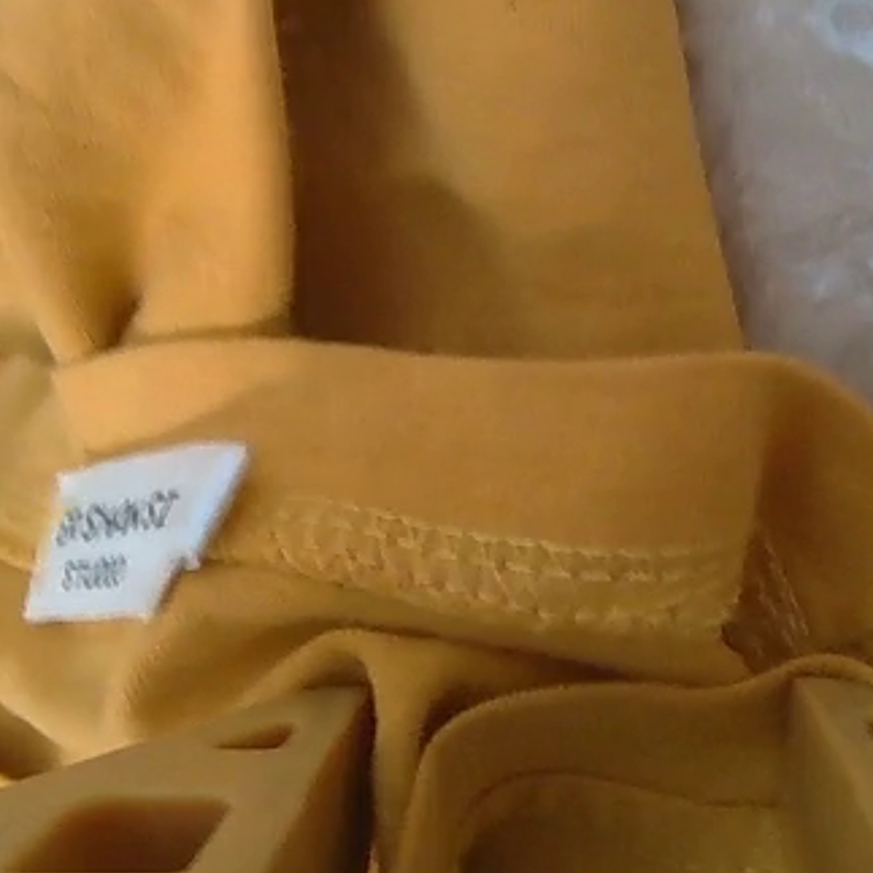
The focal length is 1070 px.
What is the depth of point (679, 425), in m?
0.087
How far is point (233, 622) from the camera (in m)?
0.095
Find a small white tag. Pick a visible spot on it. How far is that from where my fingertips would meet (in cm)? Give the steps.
Where the fingertips would meet: at (582, 731), depth: about 9.4 cm
Small white tag: at (139, 514), depth: about 10.3 cm
Forward = object depth - fingertip depth = 10.3 - 9.4 = 0.9 cm
Right of the fingertips: about -4.3 cm
Down from the fingertips: about -1.8 cm
Straight-line distance = sqrt(forward^2 + right^2 + down^2) = sqrt(0.9^2 + (-4.3)^2 + (-1.8)^2) = 4.7 cm
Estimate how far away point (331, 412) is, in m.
0.096
